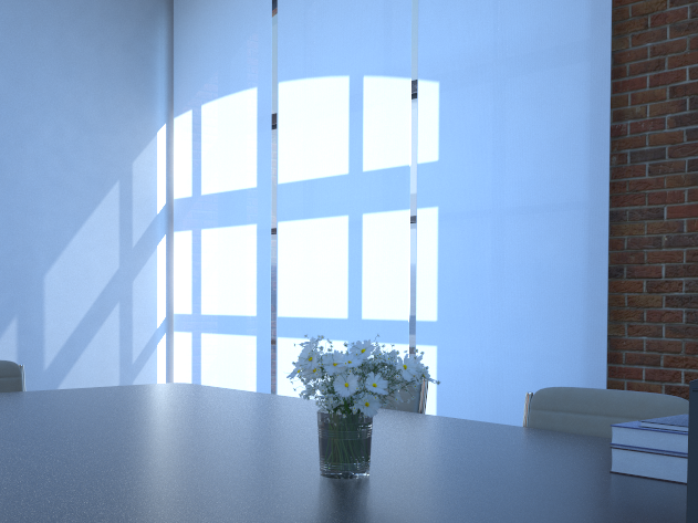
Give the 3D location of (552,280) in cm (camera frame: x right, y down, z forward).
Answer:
(98, 9, 483)

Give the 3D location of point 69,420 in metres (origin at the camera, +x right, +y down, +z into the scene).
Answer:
(-0.86, 0.49, 2.94)

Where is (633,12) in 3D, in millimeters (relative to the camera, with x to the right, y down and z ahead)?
(1286, -1125, 4649)

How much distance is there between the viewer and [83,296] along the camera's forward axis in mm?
6986

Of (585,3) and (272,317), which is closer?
(585,3)

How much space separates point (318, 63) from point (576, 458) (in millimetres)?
4246

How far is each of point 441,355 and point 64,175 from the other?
3189mm

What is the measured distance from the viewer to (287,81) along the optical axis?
6.41m

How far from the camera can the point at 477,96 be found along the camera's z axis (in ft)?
17.1

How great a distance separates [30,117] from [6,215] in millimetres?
709

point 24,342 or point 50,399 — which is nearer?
point 50,399

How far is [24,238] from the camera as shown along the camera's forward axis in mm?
6700

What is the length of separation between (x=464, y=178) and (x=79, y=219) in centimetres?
308

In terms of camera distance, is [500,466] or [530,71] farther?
[530,71]

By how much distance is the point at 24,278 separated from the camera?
669cm

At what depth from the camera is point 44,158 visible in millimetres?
6824

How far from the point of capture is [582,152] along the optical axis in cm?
473

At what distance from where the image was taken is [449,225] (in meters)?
5.33

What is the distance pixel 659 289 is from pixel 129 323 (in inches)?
161

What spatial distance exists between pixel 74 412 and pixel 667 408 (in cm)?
183

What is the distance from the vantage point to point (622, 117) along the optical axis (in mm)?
4670

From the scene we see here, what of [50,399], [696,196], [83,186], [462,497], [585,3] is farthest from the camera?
[83,186]

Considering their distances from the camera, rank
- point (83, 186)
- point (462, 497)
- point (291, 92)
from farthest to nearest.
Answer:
point (83, 186)
point (291, 92)
point (462, 497)
